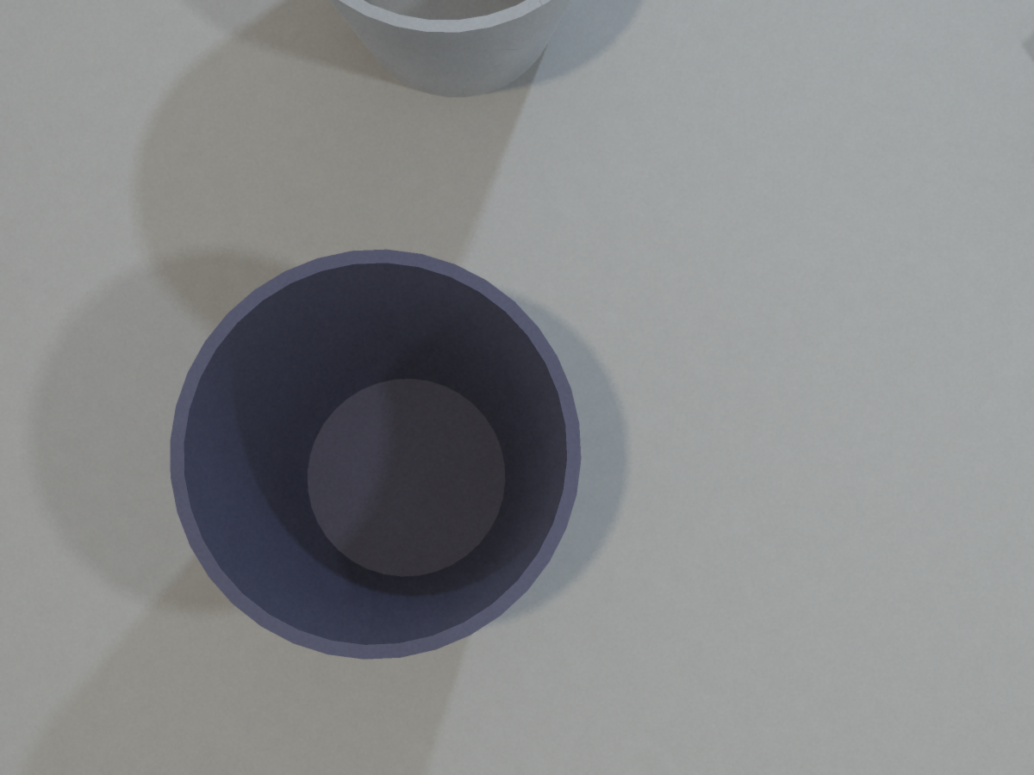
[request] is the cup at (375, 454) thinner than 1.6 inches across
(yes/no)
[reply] No.
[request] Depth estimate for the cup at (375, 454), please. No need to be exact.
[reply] About 15 inches.
